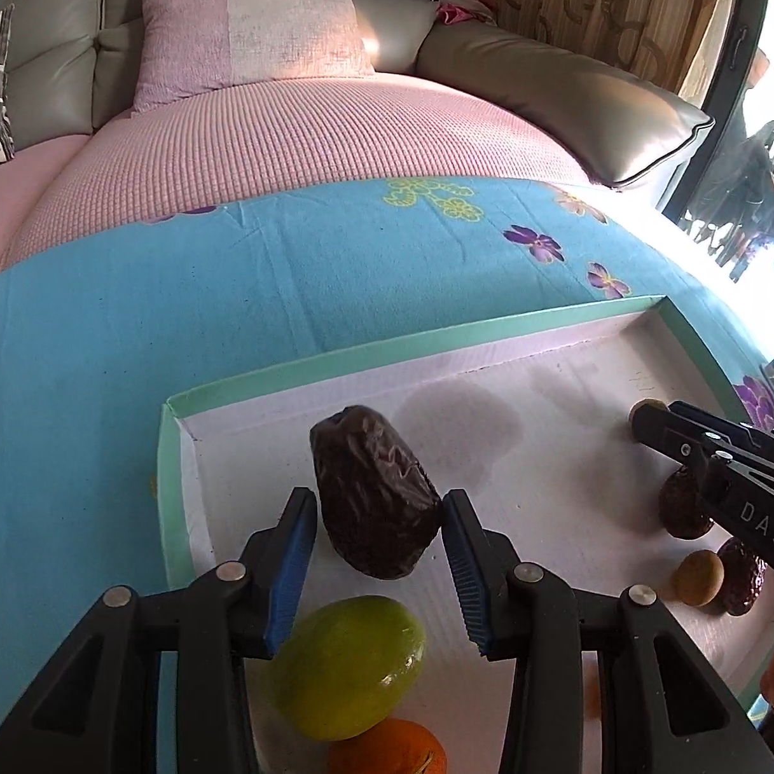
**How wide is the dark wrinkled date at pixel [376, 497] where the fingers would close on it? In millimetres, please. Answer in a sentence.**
The dark wrinkled date at pixel [376, 497] is approximately 32 mm in width.

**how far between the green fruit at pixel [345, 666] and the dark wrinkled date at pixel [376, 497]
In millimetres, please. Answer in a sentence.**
Going straight from the green fruit at pixel [345, 666] to the dark wrinkled date at pixel [376, 497] covers 47 mm.

